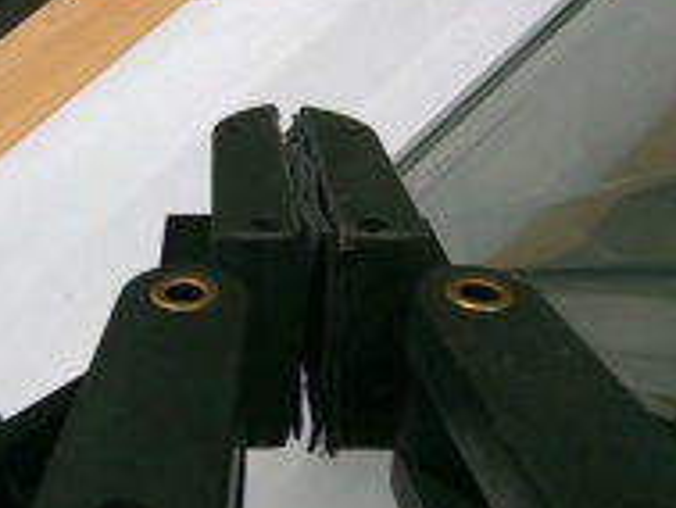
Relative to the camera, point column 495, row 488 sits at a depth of 2.5 inches.
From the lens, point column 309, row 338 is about 3.7 inches away.
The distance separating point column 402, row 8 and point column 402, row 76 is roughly 1.3 inches.
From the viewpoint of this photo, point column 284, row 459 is 7.7 inches away.
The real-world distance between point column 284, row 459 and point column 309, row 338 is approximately 4.3 inches.
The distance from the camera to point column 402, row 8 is 10.9 inches.
